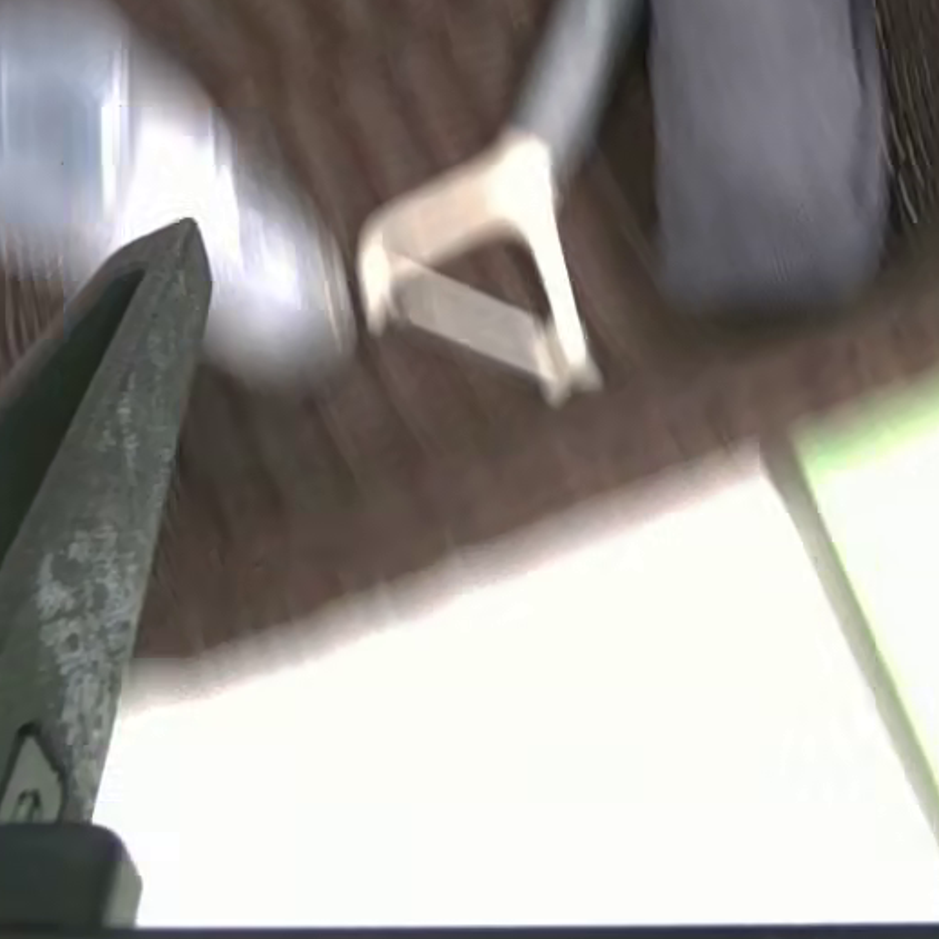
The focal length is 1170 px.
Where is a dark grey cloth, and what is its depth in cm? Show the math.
Position in the image: (765, 66)
Edge pixels: (651, 75), (877, 66)
Span in pixels = sqrt((877 - 651)^2 + (75 - 66)^2) = 226 px
Real span: about 6.5 cm
Depth = focal length * real span / span in pixels = 1170 * 6.5 / 226 = 33.7 cm
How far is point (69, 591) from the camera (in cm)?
8.2
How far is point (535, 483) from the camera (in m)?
0.257
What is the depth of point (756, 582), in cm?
34.1
